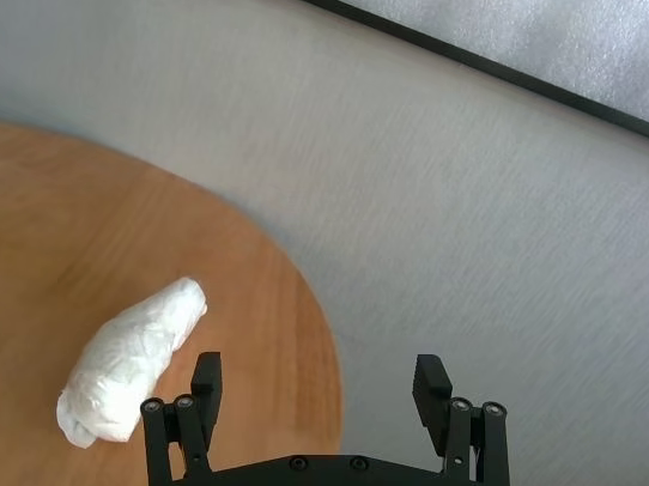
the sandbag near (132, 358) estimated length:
12 cm
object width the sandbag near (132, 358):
5 cm
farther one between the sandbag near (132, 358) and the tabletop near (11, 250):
the tabletop
